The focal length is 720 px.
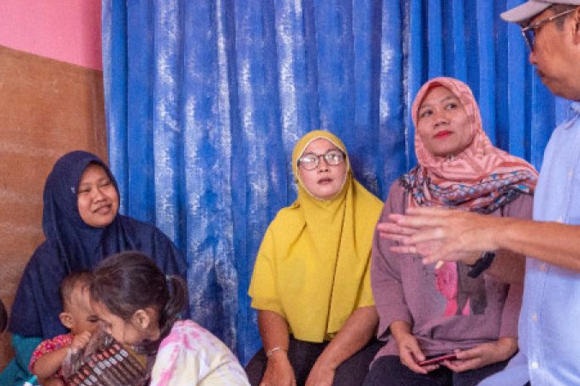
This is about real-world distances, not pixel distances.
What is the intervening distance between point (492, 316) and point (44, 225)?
5.28 ft

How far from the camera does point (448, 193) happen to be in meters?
2.19

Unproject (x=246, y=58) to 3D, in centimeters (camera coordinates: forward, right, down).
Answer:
(287, -17, -53)

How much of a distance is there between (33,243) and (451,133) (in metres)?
1.68

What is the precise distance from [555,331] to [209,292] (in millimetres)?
1854

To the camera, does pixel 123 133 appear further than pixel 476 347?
Yes

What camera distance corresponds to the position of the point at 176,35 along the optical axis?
3019 mm

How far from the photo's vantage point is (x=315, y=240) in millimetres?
2605

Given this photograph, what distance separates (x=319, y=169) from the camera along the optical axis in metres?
2.52

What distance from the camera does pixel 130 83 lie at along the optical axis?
3087 mm

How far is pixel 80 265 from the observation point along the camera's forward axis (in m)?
2.62

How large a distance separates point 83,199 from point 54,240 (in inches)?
7.5

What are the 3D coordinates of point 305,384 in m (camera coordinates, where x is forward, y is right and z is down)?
(2.43, 0.05, 0.65)

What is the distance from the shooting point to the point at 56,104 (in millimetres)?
2993

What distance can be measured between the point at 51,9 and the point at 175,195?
3.04 ft

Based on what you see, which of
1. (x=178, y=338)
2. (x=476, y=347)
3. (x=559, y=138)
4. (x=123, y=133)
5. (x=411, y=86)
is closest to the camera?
(x=559, y=138)

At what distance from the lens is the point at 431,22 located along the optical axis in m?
2.55

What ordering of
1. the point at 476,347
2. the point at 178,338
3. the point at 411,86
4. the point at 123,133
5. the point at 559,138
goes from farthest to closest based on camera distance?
the point at 123,133 > the point at 411,86 > the point at 476,347 > the point at 178,338 > the point at 559,138

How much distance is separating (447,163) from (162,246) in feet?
3.60

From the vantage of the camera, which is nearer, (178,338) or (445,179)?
(178,338)

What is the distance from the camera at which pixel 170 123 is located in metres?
3.02

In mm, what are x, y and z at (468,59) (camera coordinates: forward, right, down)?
(2567, 617, -461)

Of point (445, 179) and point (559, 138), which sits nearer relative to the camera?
point (559, 138)
